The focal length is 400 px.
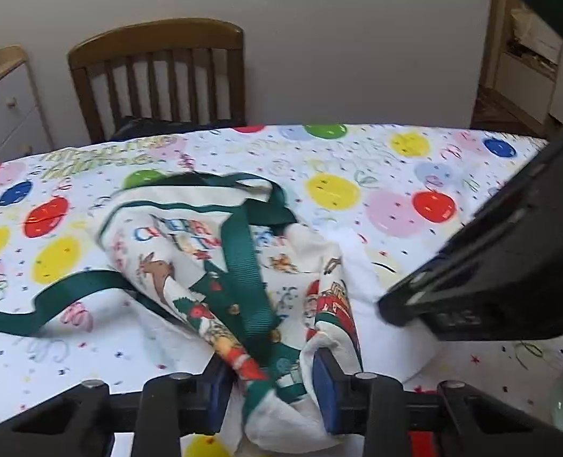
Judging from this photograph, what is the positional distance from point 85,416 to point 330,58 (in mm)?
1053

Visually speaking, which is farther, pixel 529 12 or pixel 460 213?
pixel 529 12

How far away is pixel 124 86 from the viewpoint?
0.932 meters

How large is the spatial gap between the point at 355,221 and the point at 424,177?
0.093 m

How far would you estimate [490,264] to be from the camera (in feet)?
0.332

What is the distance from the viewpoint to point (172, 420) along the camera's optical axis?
0.077m

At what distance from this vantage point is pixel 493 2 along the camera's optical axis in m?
2.231

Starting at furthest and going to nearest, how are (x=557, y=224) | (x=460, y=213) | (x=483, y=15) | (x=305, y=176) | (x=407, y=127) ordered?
1. (x=483, y=15)
2. (x=407, y=127)
3. (x=305, y=176)
4. (x=460, y=213)
5. (x=557, y=224)

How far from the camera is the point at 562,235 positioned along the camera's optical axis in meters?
0.080

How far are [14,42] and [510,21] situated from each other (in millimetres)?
2887

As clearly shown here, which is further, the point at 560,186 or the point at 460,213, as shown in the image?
the point at 460,213

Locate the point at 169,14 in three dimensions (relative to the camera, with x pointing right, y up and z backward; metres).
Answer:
(-0.268, 0.527, -0.852)

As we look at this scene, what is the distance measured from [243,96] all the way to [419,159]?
0.647 m

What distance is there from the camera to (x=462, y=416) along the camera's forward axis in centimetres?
7.5

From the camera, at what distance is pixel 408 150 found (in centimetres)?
36.1

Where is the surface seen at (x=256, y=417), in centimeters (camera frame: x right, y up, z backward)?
(-0.8, -6.4, -12.5)

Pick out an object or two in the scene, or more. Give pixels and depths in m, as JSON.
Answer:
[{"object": "brown wooden slat-back chair", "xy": [161, 38], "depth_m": 0.848}]

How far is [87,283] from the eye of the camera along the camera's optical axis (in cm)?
19.4
